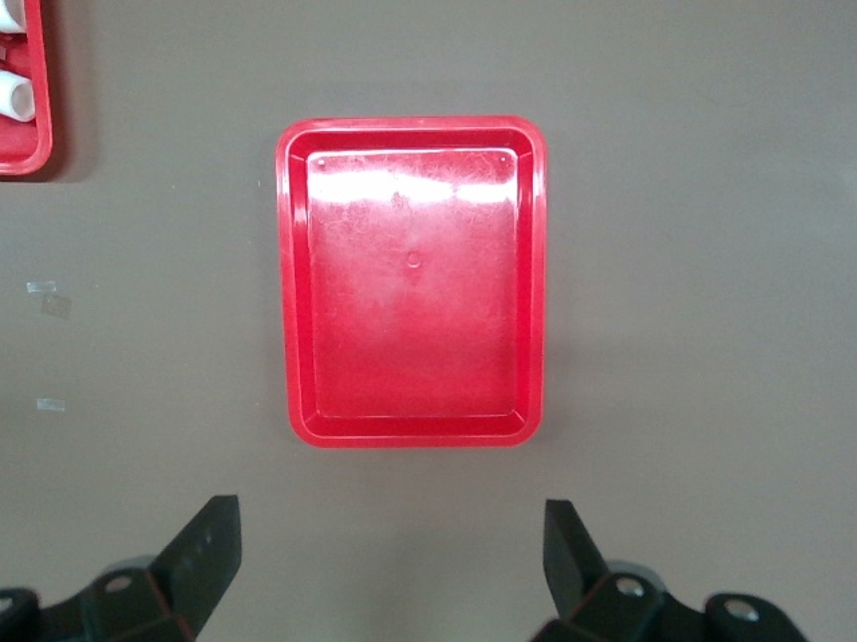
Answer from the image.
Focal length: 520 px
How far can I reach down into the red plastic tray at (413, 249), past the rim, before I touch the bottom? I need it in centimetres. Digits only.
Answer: 3
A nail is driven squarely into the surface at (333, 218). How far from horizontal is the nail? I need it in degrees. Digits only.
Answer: 90
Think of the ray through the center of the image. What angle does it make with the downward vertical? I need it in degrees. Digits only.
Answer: 8
